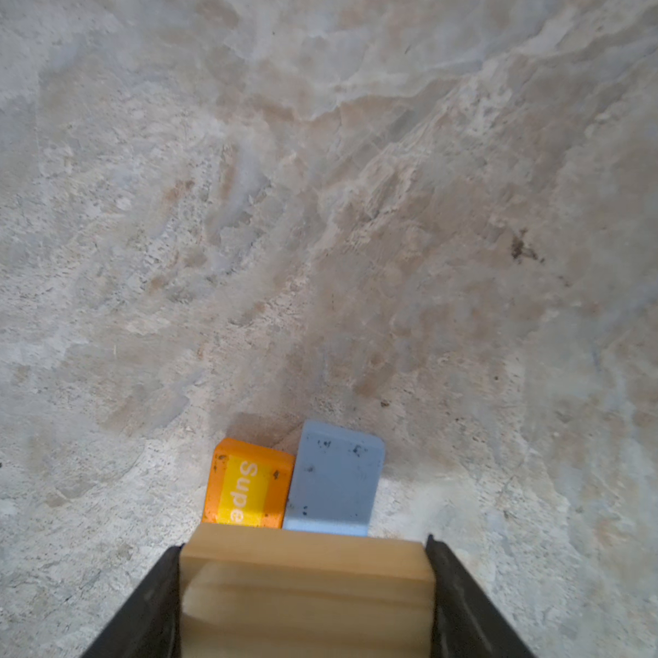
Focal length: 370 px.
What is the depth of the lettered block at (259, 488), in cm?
12.9
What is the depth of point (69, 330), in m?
0.148
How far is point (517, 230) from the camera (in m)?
0.132
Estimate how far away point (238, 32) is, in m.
0.137
